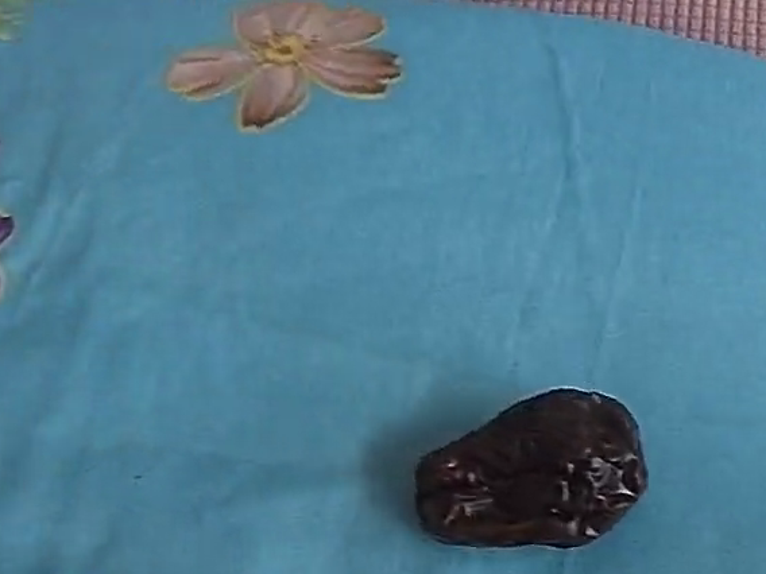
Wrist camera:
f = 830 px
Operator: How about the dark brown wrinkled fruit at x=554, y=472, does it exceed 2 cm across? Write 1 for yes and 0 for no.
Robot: 1
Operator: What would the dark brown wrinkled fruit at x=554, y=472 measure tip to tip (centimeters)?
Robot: Around 5.5 cm.
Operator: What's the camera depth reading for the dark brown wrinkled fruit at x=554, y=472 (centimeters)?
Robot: Around 18.9 cm.
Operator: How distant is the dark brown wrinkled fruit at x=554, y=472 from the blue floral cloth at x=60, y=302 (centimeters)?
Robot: Around 16.1 cm.
